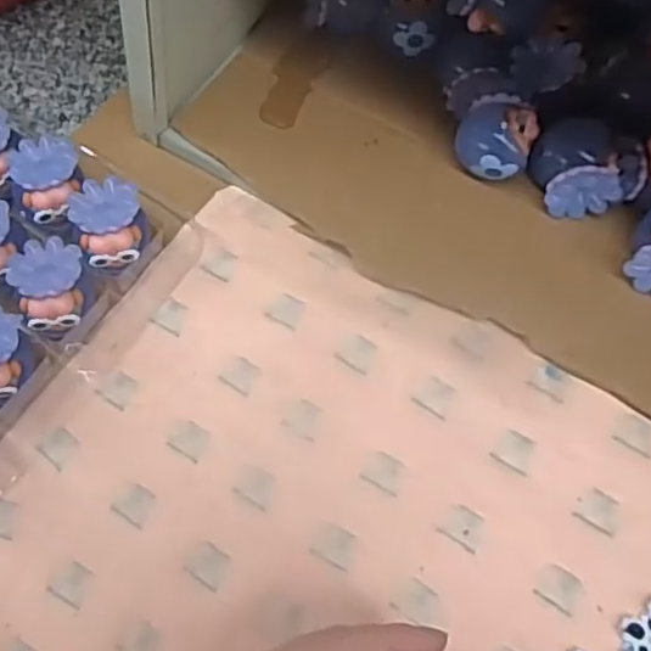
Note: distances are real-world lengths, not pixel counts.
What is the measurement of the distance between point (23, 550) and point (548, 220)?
33.1 cm

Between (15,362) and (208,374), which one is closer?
(15,362)

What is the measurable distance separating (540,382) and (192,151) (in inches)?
9.07

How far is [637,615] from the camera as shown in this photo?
0.378 metres

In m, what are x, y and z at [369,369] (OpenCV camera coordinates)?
(0.020, 0.022, 0.409)

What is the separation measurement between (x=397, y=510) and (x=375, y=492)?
1.3cm

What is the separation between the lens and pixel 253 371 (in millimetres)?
401

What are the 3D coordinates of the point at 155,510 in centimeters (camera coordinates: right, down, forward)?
(-8.5, 9.1, 36.4)

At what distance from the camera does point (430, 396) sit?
0.409 meters

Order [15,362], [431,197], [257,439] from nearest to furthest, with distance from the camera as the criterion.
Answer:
[15,362]
[257,439]
[431,197]

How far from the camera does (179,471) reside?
374 mm

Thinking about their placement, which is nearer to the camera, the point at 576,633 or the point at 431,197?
the point at 576,633

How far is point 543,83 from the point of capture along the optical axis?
44.3 centimetres

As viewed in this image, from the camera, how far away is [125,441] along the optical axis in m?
0.375

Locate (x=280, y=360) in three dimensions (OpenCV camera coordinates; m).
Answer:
(-0.026, 0.018, 0.404)

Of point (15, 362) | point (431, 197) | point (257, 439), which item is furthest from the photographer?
point (431, 197)

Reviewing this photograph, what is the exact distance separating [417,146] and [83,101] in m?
0.217

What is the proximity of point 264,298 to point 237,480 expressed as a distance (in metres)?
0.100

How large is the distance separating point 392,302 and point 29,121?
0.259 m

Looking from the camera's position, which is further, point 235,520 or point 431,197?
point 431,197

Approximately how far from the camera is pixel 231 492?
37.4 centimetres

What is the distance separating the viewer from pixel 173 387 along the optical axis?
15.42 inches

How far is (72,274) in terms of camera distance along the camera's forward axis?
0.353 metres
